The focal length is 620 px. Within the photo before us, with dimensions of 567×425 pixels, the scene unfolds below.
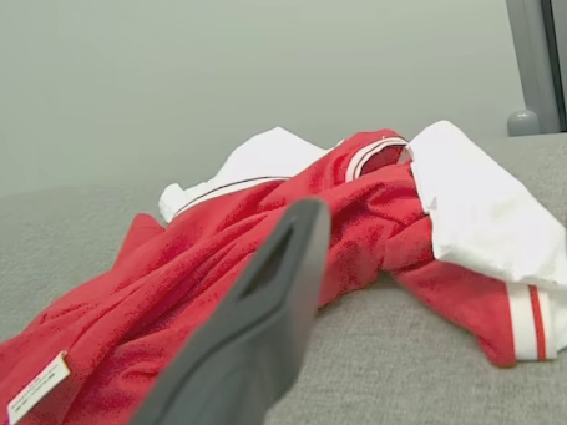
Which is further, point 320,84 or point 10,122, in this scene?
point 10,122

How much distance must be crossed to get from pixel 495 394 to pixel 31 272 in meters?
0.347

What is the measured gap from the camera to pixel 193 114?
0.881 m

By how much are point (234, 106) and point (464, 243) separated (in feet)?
2.110

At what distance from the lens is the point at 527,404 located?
0.216 m

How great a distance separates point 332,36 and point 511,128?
236 millimetres

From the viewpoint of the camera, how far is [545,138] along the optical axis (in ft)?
1.258

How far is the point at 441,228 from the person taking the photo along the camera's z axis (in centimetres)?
23.7

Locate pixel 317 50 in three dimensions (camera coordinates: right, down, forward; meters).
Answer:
(0.040, -0.194, 0.737)

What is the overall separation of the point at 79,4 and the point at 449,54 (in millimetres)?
485

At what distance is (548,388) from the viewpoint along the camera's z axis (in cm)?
21.7

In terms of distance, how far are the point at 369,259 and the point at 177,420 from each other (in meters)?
0.225

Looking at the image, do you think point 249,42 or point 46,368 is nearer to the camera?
point 46,368

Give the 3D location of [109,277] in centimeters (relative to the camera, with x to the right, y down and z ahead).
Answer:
(-8.9, 3.4, 36.4)

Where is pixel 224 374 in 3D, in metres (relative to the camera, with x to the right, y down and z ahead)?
(-0.007, 0.019, 0.078)

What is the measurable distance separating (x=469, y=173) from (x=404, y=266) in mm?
53

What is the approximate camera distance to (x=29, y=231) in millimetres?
546

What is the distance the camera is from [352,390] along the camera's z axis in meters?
0.258

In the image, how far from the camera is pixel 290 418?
26.0cm

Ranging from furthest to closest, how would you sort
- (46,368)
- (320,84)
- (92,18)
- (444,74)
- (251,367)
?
(92,18) > (320,84) > (444,74) > (46,368) > (251,367)

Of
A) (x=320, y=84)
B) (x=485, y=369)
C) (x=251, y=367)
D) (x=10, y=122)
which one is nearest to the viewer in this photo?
(x=251, y=367)

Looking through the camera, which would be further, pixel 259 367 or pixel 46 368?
pixel 46 368

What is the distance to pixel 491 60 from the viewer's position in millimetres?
642
